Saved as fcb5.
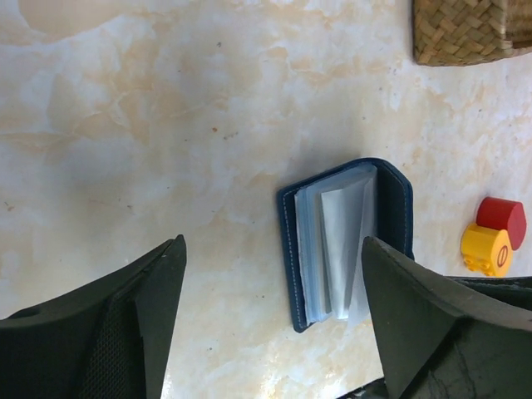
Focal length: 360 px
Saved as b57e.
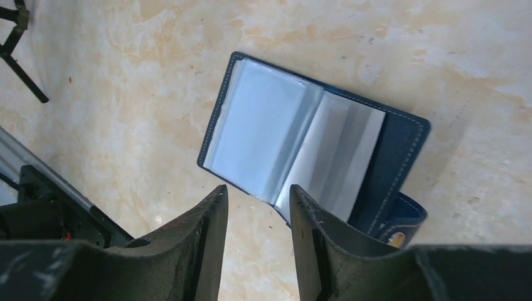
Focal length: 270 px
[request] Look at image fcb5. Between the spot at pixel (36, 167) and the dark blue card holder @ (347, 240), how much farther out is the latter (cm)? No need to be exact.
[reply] Approximately 9 centimeters
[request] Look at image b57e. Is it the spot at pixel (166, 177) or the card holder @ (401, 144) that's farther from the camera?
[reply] The spot at pixel (166, 177)
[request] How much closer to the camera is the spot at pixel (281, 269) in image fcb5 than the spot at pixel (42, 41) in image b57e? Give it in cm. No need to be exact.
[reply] 12 centimeters
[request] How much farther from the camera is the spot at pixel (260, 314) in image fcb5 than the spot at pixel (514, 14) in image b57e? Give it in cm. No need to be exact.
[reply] 8 centimeters
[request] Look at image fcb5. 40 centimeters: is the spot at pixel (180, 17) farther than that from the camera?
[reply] No
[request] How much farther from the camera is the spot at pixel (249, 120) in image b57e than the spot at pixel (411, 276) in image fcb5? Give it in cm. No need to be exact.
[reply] 11 centimeters
